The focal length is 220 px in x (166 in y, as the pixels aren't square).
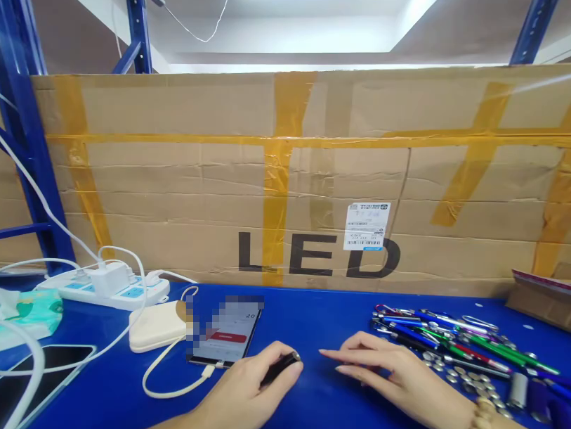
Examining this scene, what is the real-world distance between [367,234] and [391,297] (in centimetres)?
18.2

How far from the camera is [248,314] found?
359mm

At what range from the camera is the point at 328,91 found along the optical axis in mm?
398

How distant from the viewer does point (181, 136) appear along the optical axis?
1.309 feet

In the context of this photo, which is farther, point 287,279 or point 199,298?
point 287,279

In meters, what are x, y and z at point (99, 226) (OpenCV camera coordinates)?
(-0.401, 0.035, 0.440)

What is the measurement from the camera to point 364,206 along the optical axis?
436 mm

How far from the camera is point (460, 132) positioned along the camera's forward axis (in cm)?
42.0

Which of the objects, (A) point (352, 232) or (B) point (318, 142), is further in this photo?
(A) point (352, 232)

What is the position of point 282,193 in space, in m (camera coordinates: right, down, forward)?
(-0.007, -0.052, 0.425)

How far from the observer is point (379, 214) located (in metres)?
0.442

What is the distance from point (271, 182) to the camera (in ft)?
1.376

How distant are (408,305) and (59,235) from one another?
73.4 centimetres

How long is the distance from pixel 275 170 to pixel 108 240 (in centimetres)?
41.5

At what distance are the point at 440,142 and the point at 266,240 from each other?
38.2 centimetres

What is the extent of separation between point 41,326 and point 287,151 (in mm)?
526

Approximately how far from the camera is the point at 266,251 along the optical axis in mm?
464

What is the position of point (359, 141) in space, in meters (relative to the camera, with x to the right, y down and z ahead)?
(0.126, -0.168, 0.411)

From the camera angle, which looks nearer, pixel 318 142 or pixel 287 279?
pixel 318 142

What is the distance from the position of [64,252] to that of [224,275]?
350 mm

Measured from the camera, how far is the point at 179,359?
25.8 cm
